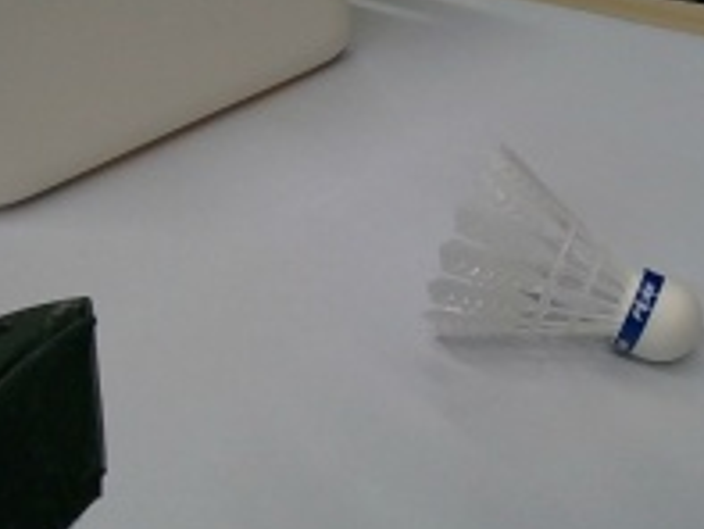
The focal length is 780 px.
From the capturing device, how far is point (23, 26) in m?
0.336

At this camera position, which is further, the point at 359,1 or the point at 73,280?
the point at 359,1

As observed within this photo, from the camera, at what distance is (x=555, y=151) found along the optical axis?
0.343 metres

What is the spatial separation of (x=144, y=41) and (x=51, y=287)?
128mm

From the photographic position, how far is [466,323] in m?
0.256

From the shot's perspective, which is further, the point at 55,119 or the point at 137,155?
the point at 137,155

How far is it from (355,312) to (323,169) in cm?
10.5

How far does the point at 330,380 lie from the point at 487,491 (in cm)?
6.6

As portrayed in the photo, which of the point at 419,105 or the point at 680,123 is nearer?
the point at 680,123

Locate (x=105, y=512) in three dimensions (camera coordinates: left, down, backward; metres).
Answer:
(0.070, 0.071, -0.225)

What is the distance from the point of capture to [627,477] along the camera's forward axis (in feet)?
0.666

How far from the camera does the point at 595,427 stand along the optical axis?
0.218 meters

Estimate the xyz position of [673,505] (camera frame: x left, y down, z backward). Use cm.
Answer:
(-8.2, 6.2, -19.4)

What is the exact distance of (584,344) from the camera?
24.4cm

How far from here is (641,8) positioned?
0.458 metres

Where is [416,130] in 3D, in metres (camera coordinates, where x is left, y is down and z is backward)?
(-0.032, -0.065, -0.377)

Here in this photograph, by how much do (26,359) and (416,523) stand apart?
0.514 ft

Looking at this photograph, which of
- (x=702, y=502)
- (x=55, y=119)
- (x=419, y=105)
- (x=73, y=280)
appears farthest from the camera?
(x=419, y=105)

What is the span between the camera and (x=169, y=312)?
295 millimetres

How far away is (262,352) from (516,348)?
3.37 inches

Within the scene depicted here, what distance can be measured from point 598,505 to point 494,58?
294 millimetres

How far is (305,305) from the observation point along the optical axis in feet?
0.932

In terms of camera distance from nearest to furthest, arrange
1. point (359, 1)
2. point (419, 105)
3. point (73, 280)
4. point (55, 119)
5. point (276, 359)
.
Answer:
point (276, 359)
point (73, 280)
point (55, 119)
point (419, 105)
point (359, 1)
